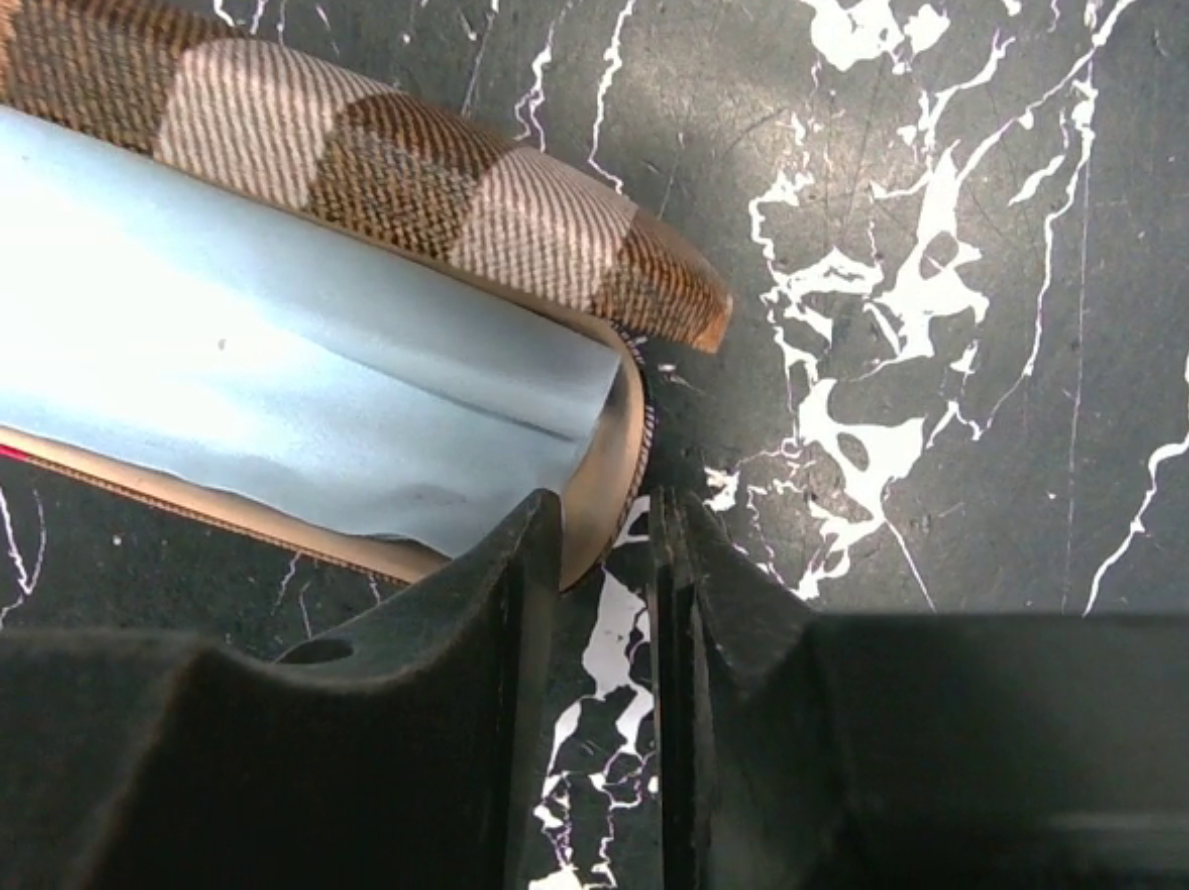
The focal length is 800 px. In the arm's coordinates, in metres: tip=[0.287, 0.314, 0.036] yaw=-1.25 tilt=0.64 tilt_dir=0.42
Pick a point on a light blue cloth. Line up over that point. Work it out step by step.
Light blue cloth: pixel (204, 336)
Where the gripper would land: (606, 493)
Gap right in the picture ~ -0.068 m
Gap up in the picture ~ 0.031 m
Picture right, in the arm's axes = (cos(yaw), sin(yaw)) = (cos(-1.25), sin(-1.25)) = (0.315, -0.949)
Picture up, in the arm's axes = (-sin(yaw), cos(yaw)) = (0.949, 0.315)
Move = gap right * picture right + gap up * picture up = -0.068 * (0.315, -0.949) + 0.031 * (0.949, 0.315) = (0.008, 0.074) m
New position = tip + move = (0.287, 0.314) + (0.008, 0.074) = (0.295, 0.388) m
Distance to move = sqrt(0.008**2 + 0.074**2) = 0.074 m
Lined up before the move (within 0.02 m)? 0.074 >= 0.02, so no
